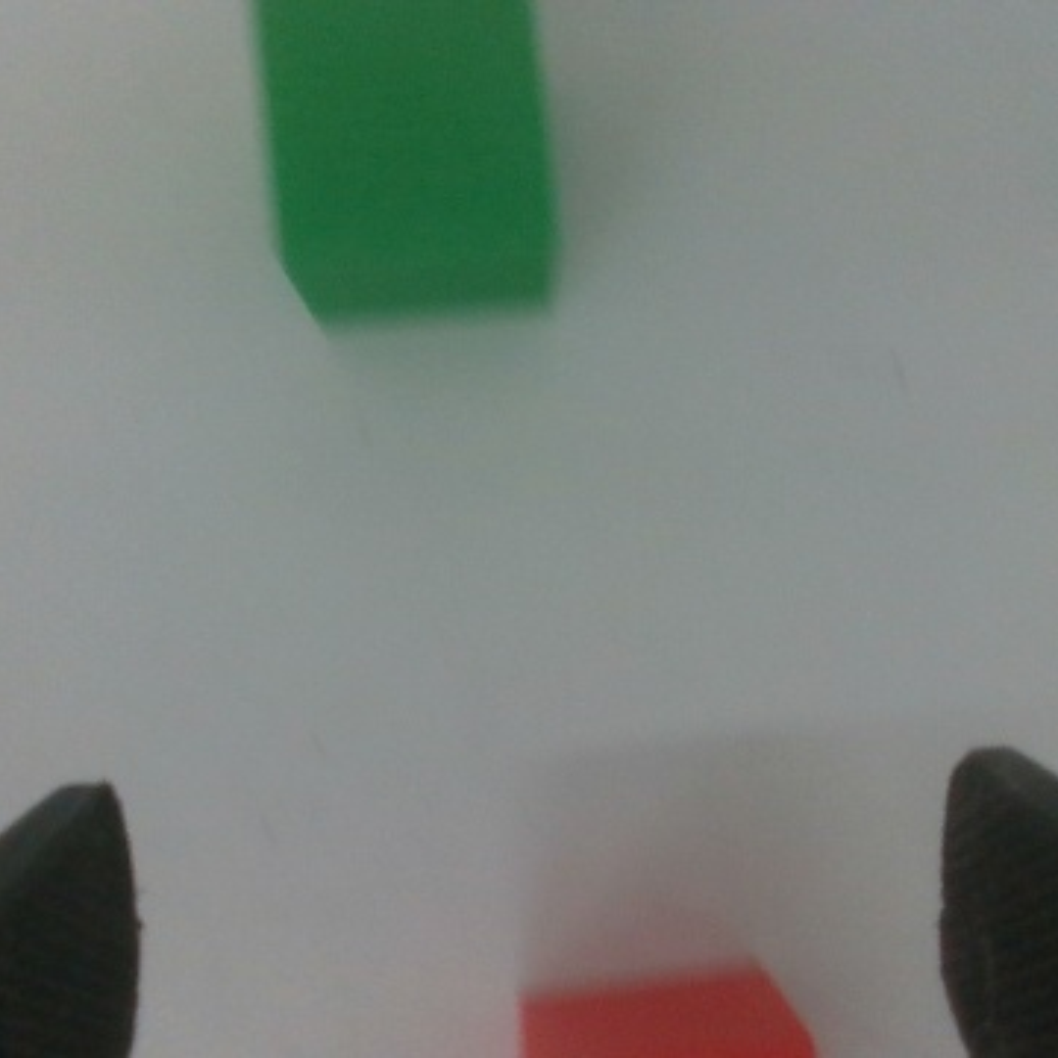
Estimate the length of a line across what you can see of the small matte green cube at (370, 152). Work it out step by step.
True size ≈ 4.7 cm
Edges: (271, 162), (546, 137)
Apparent size = √((546 − 271)² + (162 − 137)²) = 276 px
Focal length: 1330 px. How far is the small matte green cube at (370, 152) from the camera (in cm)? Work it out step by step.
Depth = focal length × true size ÷ apparent size = 1330 × 4.7 ÷ 276 = 22.6 cm
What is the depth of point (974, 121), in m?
0.286
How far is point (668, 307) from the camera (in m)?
0.283
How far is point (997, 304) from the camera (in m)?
0.282
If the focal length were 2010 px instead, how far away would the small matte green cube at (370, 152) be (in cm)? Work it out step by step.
Depth = focal length × true size ÷ apparent size = 2010 × 4.7 ÷ 276 = 34.2 cm
